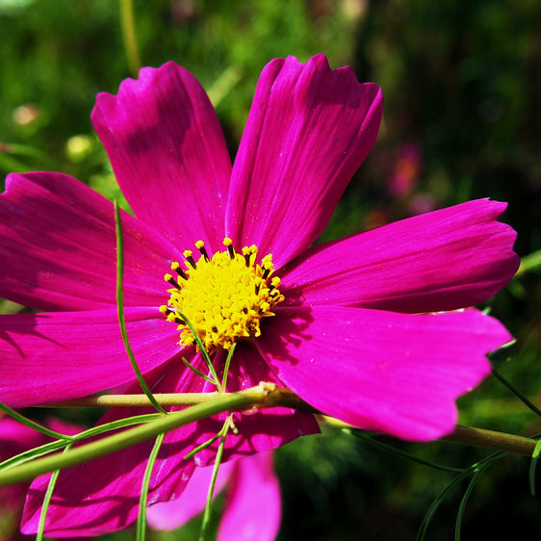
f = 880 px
In the real world, how wide is the flower disc florets at <221, 295>? Answer: 1.5 centimeters.
From the image, estimate how long the magenta flower petal at <382, 364> really is. Answer: 2.7 centimeters.
I'd like the distance from the camera to the flower disc florets at <221, 295>. Answer: 12.8 centimeters.
